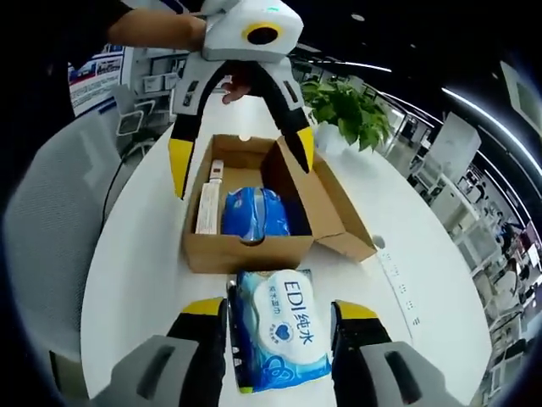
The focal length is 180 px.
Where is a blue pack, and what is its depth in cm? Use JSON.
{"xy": [255, 215], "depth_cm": 25.5}
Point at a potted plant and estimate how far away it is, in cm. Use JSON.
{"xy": [351, 119], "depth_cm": 51.8}
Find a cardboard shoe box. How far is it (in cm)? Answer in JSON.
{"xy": [207, 253], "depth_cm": 19.8}
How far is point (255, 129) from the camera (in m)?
0.68
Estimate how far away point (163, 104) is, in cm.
185.1
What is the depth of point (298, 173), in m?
0.34
